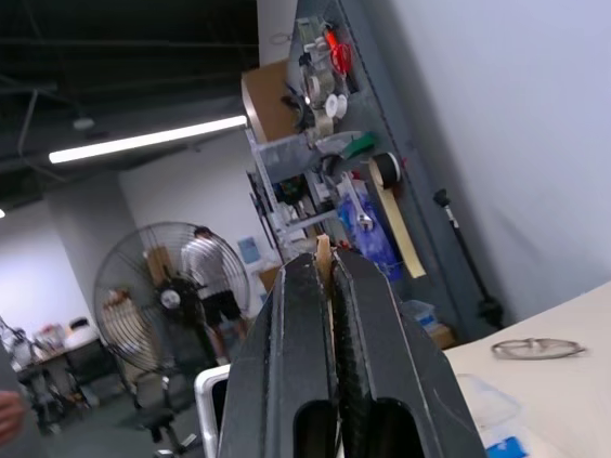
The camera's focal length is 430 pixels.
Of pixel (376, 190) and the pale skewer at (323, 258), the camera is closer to the pale skewer at (323, 258).
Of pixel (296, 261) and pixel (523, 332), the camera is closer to pixel (296, 261).
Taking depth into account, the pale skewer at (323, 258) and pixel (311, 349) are 0.029 meters apart.
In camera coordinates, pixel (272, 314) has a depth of 0.074 meters.
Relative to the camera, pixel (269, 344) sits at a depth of 0.068 meters.
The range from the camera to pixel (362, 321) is 0.070 meters.
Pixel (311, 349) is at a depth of 0.065 meters.
